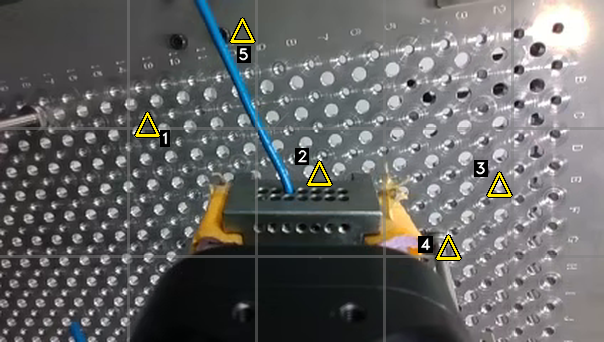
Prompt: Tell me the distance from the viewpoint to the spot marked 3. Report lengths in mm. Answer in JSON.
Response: {"result_mm": 292}

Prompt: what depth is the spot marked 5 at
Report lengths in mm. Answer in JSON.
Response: {"result_mm": 276}

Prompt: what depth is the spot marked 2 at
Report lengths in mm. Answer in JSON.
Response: {"result_mm": 299}

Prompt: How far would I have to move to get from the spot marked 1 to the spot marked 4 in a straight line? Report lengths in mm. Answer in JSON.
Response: {"result_mm": 235}

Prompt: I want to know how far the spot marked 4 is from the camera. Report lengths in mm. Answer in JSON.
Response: {"result_mm": 313}

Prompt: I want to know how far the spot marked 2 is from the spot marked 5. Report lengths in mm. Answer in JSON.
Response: {"result_mm": 107}

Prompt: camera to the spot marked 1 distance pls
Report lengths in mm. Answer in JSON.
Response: {"result_mm": 310}

